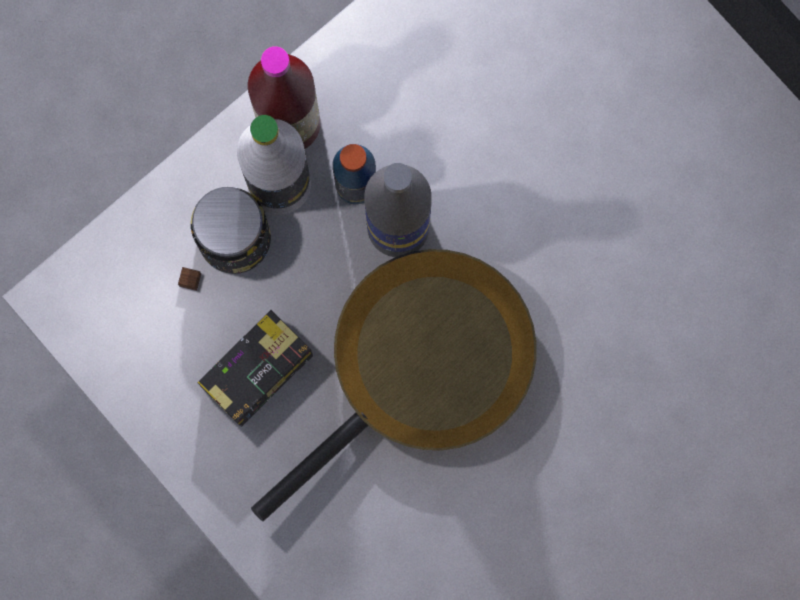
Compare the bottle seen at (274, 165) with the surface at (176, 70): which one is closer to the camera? the bottle seen at (274, 165)
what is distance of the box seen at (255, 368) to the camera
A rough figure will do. 2.5 m
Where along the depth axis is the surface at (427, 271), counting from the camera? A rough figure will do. 2.6 m
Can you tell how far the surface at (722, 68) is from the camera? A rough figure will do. 2.6 m
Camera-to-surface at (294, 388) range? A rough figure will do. 2.6 m
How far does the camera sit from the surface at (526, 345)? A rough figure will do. 2.6 m
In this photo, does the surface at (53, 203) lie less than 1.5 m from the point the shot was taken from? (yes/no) no
